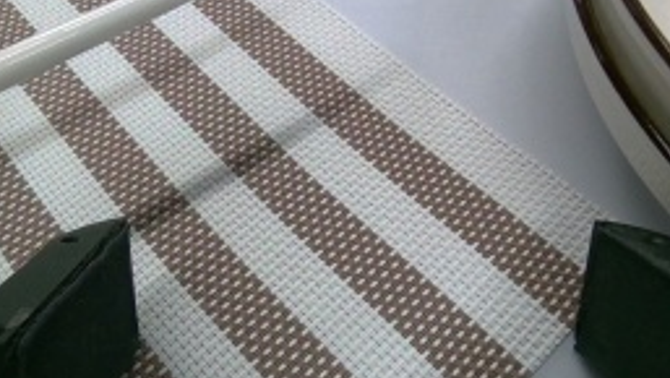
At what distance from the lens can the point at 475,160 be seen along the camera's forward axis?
0.120 metres

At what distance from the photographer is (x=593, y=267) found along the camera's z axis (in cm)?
8.6

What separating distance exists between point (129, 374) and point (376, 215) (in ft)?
0.178

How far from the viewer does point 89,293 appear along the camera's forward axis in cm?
7.1

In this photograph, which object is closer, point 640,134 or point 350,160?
point 640,134

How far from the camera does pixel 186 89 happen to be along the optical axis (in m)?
0.128

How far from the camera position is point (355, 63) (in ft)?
0.438

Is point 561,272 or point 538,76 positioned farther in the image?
point 538,76

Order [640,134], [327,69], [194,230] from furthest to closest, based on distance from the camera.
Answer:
1. [327,69]
2. [194,230]
3. [640,134]

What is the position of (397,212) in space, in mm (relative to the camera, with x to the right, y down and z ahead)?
(12, 5, 113)

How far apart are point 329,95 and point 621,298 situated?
7.3 cm

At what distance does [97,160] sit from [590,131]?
0.346 feet

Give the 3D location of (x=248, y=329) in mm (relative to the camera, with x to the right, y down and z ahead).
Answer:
(-15, 25, 99)

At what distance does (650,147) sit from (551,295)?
0.032 meters

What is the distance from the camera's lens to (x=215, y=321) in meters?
0.099

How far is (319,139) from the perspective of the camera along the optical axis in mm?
122

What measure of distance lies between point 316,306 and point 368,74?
0.188 ft

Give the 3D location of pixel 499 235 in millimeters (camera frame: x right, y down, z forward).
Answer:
(32, 9, 111)

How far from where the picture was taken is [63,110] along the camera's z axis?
0.123 metres

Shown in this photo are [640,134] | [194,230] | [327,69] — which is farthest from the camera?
[327,69]

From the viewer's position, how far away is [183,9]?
0.142m
